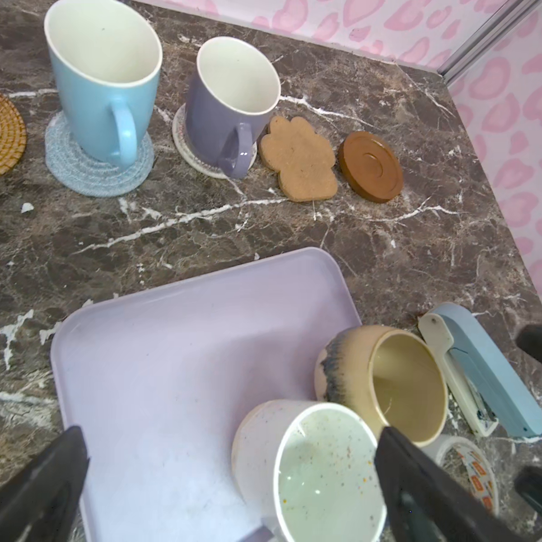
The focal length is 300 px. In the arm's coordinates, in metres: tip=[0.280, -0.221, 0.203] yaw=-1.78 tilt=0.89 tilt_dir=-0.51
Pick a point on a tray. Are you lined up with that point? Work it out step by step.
Tray: pixel (169, 358)
Going straight down, the gripper lands at: (148, 416)
Offset right in the image ≈ 0.014 m
Offset up in the image ≈ 0.045 m
Image right, in the arm's axes = (cos(yaw), sin(yaw)) = (cos(-1.78), sin(-1.78)) = (-0.208, -0.978)
Image up, in the arm's axes = (-sin(yaw), cos(yaw)) = (0.978, -0.208)
Move = offset right × image right + offset up × image up = 0.014 × (-0.208, -0.978) + 0.045 × (0.978, -0.208) = (0.041, -0.023) m
Goal = tip + move = (0.280, -0.221) + (0.041, -0.023) = (0.321, -0.244) m
Length of the move = √(0.041² + (-0.023)²) = 0.047 m
Lined up (within 0.02 m)? 0.047 ≥ 0.02, so no
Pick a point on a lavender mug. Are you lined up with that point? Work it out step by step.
Lavender mug: pixel (235, 87)
Going straight down, the gripper lands at: (148, 416)
Offset right in the image ≈ 0.062 m
Offset up in the image ≈ 0.317 m
Image right, in the arm's axes = (cos(yaw), sin(yaw)) = (cos(-1.78), sin(-1.78)) = (-0.208, -0.978)
Image up, in the arm's axes = (-sin(yaw), cos(yaw)) = (0.978, -0.208)
Move = offset right × image right + offset up × image up = 0.062 × (-0.208, -0.978) + 0.317 × (0.978, -0.208) = (0.297, -0.127) m
Goal = tip + move = (0.280, -0.221) + (0.297, -0.127) = (0.577, -0.348) m
Length of the move = √(0.297² + (-0.127)²) = 0.323 m
Lined up (within 0.02 m)? 0.323 ≥ 0.02, so no
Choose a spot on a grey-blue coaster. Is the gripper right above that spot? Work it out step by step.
Grey-blue coaster: pixel (84, 174)
Going straight down, the gripper lands at: (148, 416)
Offset right in the image ≈ -0.080 m
Offset up in the image ≈ 0.208 m
Image right, in the arm's axes = (cos(yaw), sin(yaw)) = (cos(-1.78), sin(-1.78)) = (-0.208, -0.978)
Image up, in the arm's axes = (-sin(yaw), cos(yaw)) = (0.978, -0.208)
Move = offset right × image right + offset up × image up = -0.080 × (-0.208, -0.978) + 0.208 × (0.978, -0.208) = (0.220, 0.035) m
Goal = tip + move = (0.280, -0.221) + (0.220, 0.035) = (0.500, -0.186) m
Length of the move = √(0.220² + 0.035²) = 0.223 m
Lined up (within 0.02 m)? 0.223 ≥ 0.02, so no
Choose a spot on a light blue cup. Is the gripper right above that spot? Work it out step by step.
Light blue cup: pixel (105, 46)
Going straight down, the gripper lands at: (148, 416)
Offset right in the image ≈ -0.070 m
Offset up in the image ≈ 0.281 m
Image right, in the arm's axes = (cos(yaw), sin(yaw)) = (cos(-1.78), sin(-1.78)) = (-0.208, -0.978)
Image up, in the arm's axes = (-sin(yaw), cos(yaw)) = (0.978, -0.208)
Move = offset right × image right + offset up × image up = -0.070 × (-0.208, -0.978) + 0.281 × (0.978, -0.208) = (0.289, 0.010) m
Goal = tip + move = (0.280, -0.221) + (0.289, 0.010) = (0.569, -0.211) m
Length of the move = √(0.289² + 0.010²) = 0.289 m
Lined up (within 0.02 m)? 0.289 ≥ 0.02, so no
